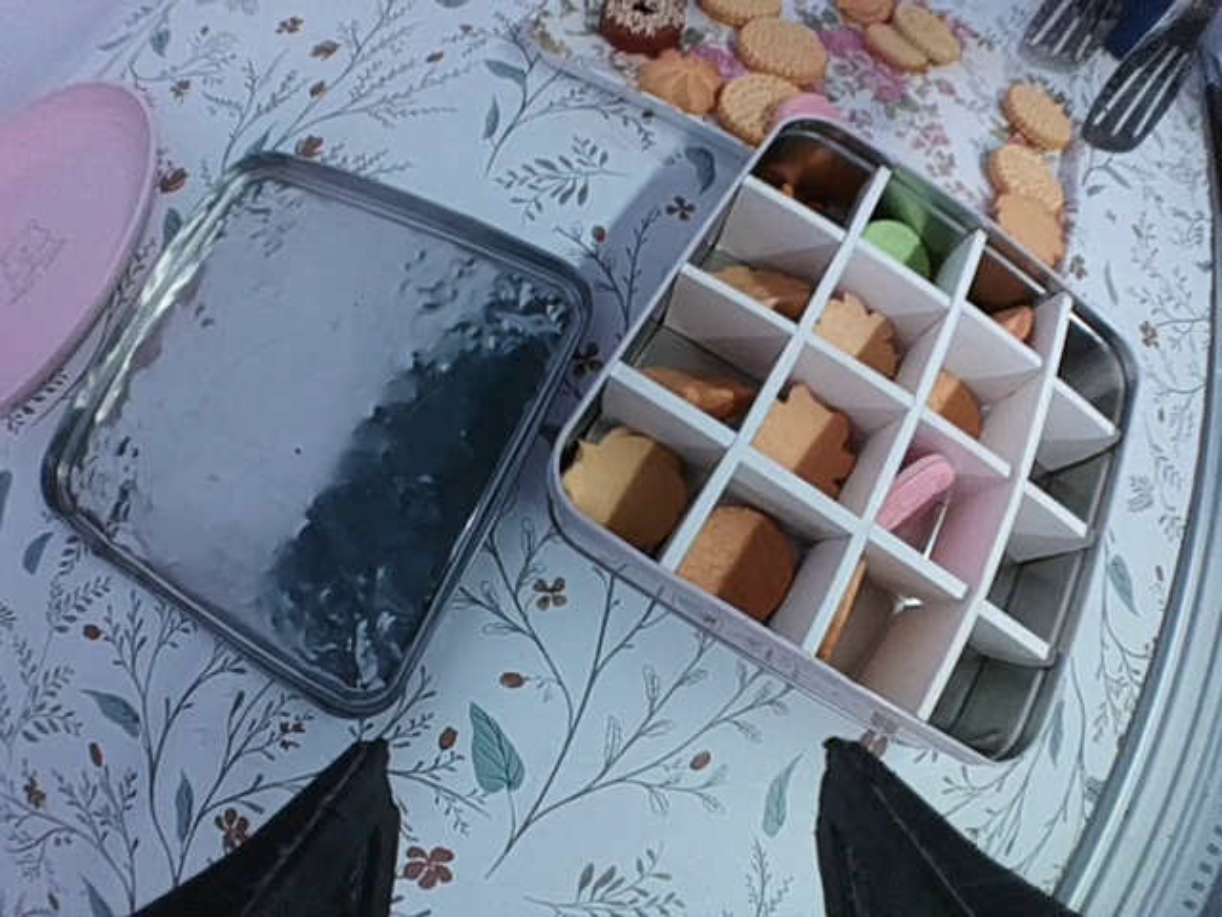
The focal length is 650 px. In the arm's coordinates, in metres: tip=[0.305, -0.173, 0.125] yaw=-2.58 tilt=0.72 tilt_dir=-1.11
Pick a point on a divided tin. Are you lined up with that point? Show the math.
Divided tin: pixel (948, 663)
Spot straight below the gripper: (577, 697)
Error right in the picture: about 0.107 m
Error up in the picture: about 0.008 m
Picture right, in the arm's axes = (cos(yaw), sin(yaw)) = (cos(-2.58), sin(-2.58)) = (-0.846, -0.533)
Picture up, in the arm's axes = (-sin(yaw), cos(yaw)) = (0.533, -0.846)
Move = error right * picture right + error up * picture up = 0.107 * (-0.846, -0.533) + 0.008 * (0.533, -0.846) = (-0.086, -0.064) m
Goal = tip + move = (0.305, -0.173) + (-0.086, -0.064) = (0.219, -0.237) m
Length of the move = sqrt((-0.086)^2 + (-0.064)^2) = 0.107 m
Lined up (within 0.02 m)? 0.107 >= 0.02, so no
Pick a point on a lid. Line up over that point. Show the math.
Lid: pixel (302, 428)
Spot straight below the gripper: (577, 697)
Error right in the picture: about -0.104 m
Error up in the picture: about 0.092 m
Picture right, in the arm's axes = (cos(yaw), sin(yaw)) = (cos(-2.58), sin(-2.58)) = (-0.846, -0.533)
Picture up, in the arm's axes = (-sin(yaw), cos(yaw)) = (0.533, -0.846)
Move = error right * picture right + error up * picture up = -0.104 * (-0.846, -0.533) + 0.092 * (0.533, -0.846) = (0.137, -0.022) m
Goal = tip + move = (0.305, -0.173) + (0.137, -0.022) = (0.442, -0.195) m
Length of the move = sqrt(0.137^2 + (-0.022)^2) = 0.139 m
Lined up before the move (within 0.02 m)? 0.139 >= 0.02, so no
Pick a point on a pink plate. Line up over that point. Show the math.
Pink plate: pixel (79, 151)
Spot straight below the gripper: (577, 697)
Error right in the picture: about -0.277 m
Error up in the picture: about 0.247 m
Picture right, in the arm's axes = (cos(yaw), sin(yaw)) = (cos(-2.58), sin(-2.58)) = (-0.846, -0.533)
Picture up, in the arm's axes = (-sin(yaw), cos(yaw)) = (0.533, -0.846)
Move = error right * picture right + error up * picture up = -0.277 * (-0.846, -0.533) + 0.247 * (0.533, -0.846) = (0.366, -0.061) m
Goal = tip + move = (0.305, -0.173) + (0.366, -0.061) = (0.671, -0.234) m
Length of the move = sqrt(0.366^2 + (-0.061)^2) = 0.371 m
Lined up before the move (within 0.02 m)? 0.371 >= 0.02, so no
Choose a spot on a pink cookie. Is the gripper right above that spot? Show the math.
Pink cookie: pixel (927, 478)
Spot straight below the gripper: (577, 697)
Error right in the picture: about 0.110 m
Error up in the picture: about 0.068 m
Picture right, in the arm's axes = (cos(yaw), sin(yaw)) = (cos(-2.58), sin(-2.58)) = (-0.846, -0.533)
Picture up, in the arm's axes = (-sin(yaw), cos(yaw)) = (0.533, -0.846)
Move = error right * picture right + error up * picture up = 0.110 * (-0.846, -0.533) + 0.068 * (0.533, -0.846) = (-0.057, -0.116) m
Goal = tip + move = (0.305, -0.173) + (-0.057, -0.116) = (0.248, -0.289) m
Length of the move = sqrt((-0.057)^2 + (-0.116)^2) = 0.129 m
Lined up (within 0.02 m)? 0.129 >= 0.02, so no
